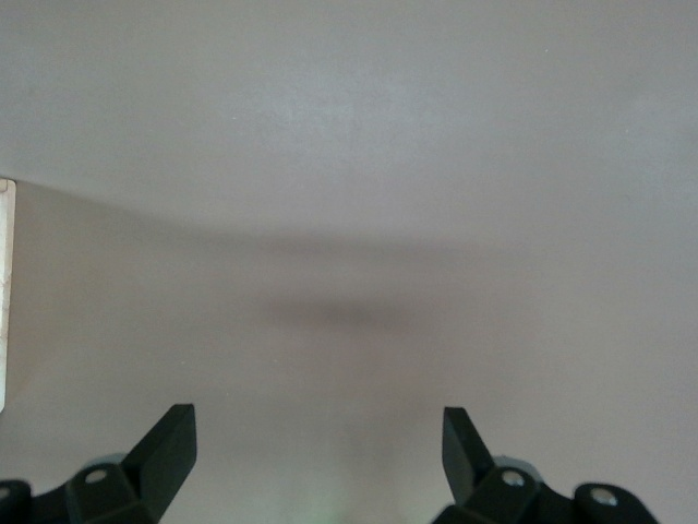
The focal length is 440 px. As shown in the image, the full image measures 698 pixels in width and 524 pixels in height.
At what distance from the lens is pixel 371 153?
0.533 meters

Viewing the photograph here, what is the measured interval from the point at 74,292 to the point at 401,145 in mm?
483

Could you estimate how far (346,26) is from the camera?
1.638ft

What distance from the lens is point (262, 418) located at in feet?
2.185

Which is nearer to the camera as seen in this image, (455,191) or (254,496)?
(455,191)

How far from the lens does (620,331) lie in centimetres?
59.5

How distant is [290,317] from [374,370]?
0.141m

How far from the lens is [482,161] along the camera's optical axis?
53.6cm

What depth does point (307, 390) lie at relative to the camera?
0.655 meters

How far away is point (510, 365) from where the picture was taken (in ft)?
1.978

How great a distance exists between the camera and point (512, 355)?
59.9 centimetres

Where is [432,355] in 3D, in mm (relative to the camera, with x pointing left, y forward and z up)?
(-106, 599, -133)

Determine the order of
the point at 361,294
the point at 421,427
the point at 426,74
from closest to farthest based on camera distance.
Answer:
the point at 426,74
the point at 361,294
the point at 421,427

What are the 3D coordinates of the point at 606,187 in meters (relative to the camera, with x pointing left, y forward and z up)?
(-0.316, 0.549, 0.091)

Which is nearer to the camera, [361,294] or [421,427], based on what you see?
[361,294]

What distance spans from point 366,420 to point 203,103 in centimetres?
50.6

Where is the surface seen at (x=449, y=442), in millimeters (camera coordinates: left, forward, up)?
(-29, 133, -56)

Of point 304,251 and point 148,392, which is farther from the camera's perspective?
point 148,392

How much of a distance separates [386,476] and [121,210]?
551 mm

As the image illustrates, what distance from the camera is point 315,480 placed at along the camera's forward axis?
683 mm

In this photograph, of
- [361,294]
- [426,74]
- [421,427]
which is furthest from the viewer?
[421,427]

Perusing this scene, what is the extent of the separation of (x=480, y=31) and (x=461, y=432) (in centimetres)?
50.6

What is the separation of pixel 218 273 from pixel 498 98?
41.1 centimetres
